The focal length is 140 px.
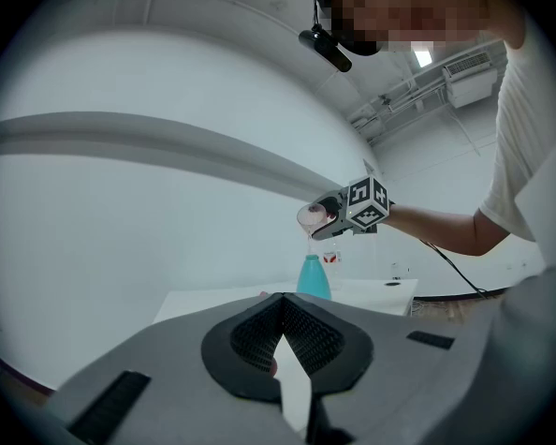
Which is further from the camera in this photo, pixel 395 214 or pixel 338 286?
pixel 338 286

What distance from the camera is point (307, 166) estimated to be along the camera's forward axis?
940mm

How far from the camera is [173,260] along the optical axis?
53.0cm

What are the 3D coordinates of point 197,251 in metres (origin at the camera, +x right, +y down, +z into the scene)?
(-0.374, 0.133, 0.596)

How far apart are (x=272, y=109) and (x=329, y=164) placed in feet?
2.13

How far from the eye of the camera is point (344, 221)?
304 mm

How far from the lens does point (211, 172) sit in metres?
0.72

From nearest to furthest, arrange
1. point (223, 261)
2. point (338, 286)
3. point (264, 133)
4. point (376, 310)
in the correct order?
1. point (376, 310)
2. point (338, 286)
3. point (223, 261)
4. point (264, 133)

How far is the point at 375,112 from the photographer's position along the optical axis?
1.77 m

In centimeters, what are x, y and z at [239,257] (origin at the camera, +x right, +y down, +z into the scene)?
(-20.0, 17.8, 70.1)

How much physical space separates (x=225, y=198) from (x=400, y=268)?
8.557 ft

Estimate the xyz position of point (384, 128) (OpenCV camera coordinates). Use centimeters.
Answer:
(205.6, -184.6, 207.0)

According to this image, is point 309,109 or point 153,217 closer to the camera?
point 153,217

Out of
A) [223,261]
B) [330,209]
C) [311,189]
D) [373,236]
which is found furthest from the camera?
[373,236]

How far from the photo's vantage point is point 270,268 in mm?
780

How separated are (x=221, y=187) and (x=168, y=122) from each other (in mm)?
430

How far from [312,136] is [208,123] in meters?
0.86

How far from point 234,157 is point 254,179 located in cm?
17.9

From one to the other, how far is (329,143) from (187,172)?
128.2 centimetres

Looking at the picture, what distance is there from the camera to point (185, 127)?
1.790 feet

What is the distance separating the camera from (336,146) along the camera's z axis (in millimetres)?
1349

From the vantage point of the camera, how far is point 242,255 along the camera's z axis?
28.14 inches

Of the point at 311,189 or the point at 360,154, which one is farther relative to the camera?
the point at 360,154
